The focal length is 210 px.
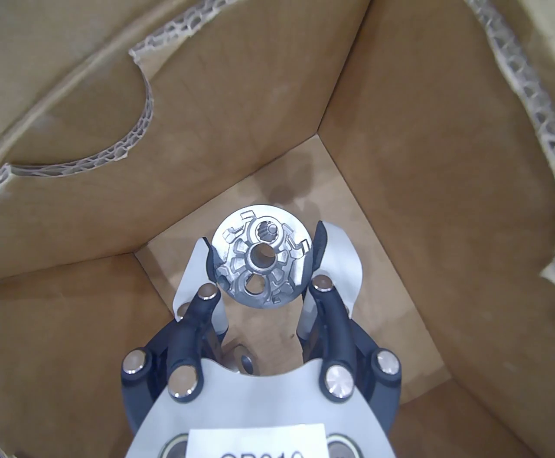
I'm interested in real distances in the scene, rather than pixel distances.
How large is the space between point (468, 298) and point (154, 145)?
0.611ft

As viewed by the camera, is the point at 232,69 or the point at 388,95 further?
the point at 388,95

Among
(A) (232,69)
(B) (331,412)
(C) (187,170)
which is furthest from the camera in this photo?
(C) (187,170)

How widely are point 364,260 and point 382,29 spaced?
0.577 feet

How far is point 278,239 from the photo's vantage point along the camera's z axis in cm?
10.8

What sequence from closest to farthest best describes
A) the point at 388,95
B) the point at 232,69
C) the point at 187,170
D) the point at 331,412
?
the point at 331,412
the point at 232,69
the point at 388,95
the point at 187,170

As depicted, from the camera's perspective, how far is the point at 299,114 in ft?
0.452

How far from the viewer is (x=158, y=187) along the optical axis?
0.123 metres

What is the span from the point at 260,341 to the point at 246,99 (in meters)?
0.211

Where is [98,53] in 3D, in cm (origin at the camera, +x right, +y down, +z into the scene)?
(-4.4, -4.4, 4.8)

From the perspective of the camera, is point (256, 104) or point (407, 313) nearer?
point (256, 104)

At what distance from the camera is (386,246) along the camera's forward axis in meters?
0.190

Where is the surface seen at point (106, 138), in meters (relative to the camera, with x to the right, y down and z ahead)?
(-0.058, -0.031, 0.071)

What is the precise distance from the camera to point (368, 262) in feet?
0.667

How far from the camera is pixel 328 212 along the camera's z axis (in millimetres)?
202

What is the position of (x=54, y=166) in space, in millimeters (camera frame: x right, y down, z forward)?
(-75, -21, 68)

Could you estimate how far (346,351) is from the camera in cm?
6.6

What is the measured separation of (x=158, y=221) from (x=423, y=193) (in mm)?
189

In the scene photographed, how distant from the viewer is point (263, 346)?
0.212 m

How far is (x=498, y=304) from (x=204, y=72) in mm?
166

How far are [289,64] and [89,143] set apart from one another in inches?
3.27

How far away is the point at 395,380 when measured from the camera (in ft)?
0.208

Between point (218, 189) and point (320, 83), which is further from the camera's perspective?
point (218, 189)
